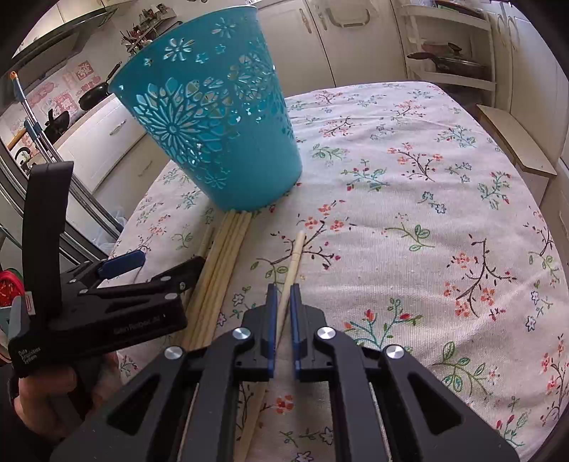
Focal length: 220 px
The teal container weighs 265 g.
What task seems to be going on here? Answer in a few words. Picking up thin wooden sticks
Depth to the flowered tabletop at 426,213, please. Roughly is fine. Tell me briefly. Roughly 13 centimeters.
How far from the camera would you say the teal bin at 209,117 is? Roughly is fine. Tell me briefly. Around 12 centimeters.
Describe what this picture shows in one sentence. In a kitchen, black gripper jaws reach over a table with a floral cover, where thin pale wooden sticks lie near a teal container decorated with flower patterns.
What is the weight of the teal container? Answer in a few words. 265 g
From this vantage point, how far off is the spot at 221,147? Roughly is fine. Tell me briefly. Close to 14 centimeters.
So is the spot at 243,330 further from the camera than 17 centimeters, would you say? nope
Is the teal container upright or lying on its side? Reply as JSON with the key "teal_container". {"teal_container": "upright"}
